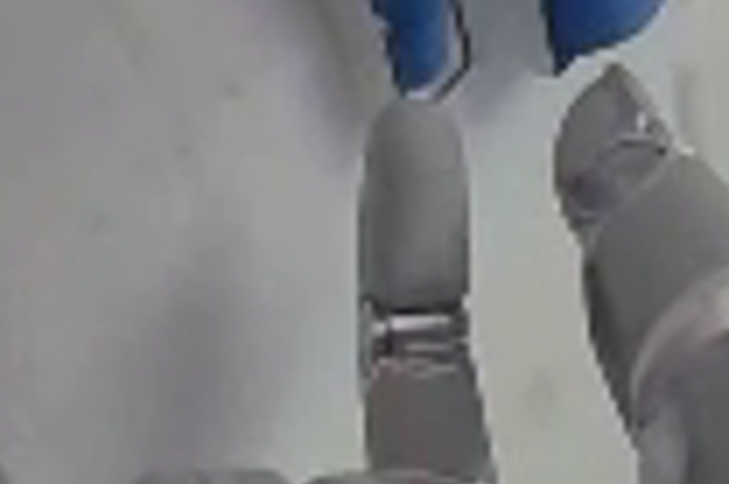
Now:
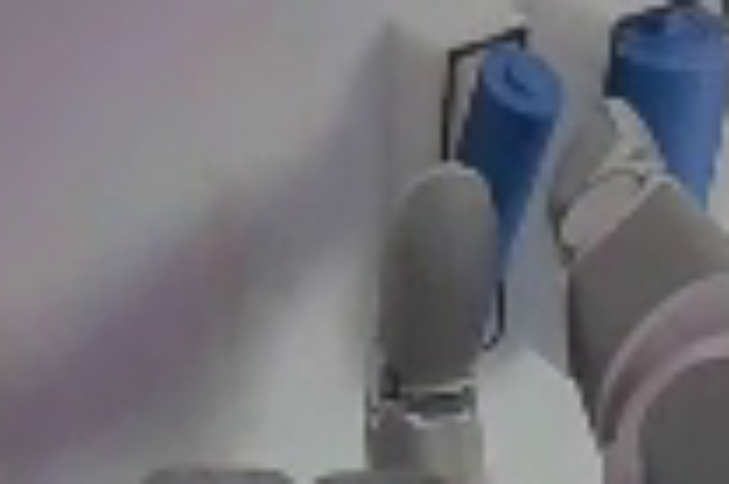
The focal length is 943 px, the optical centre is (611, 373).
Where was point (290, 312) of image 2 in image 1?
[237, 107]
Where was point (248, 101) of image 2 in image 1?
out of view
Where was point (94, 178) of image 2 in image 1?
out of view
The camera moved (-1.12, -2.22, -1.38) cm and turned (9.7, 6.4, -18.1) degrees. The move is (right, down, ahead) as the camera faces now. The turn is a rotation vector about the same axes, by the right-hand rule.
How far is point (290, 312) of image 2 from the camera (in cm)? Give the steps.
In image 1: (237, 107)
Lens distortion: too large to triangulate
Depth ~ 15.7 cm
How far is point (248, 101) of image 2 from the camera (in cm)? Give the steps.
In image 1: out of view, so can't triangulate
Depth ~ 13.3 cm
